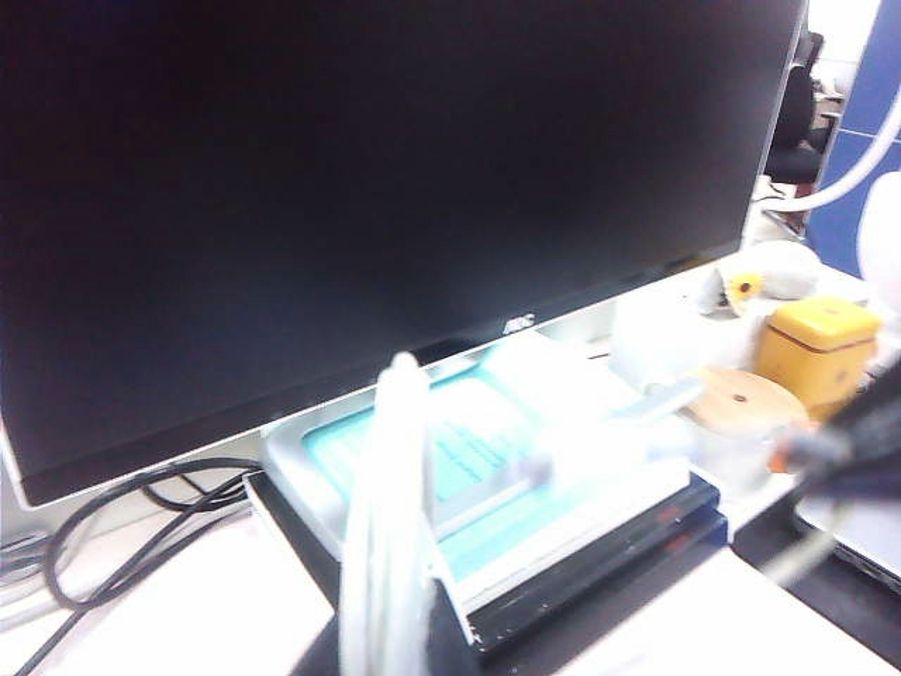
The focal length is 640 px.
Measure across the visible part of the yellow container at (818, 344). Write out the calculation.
Real size ≈ 9.9 cm
Edge pixels: (766, 328), (861, 374)
Apparent size = √((861 − 766)² + (374 − 328)²) = 106 px
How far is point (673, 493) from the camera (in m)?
0.47
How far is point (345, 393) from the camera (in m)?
0.33
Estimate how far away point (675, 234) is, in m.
0.47
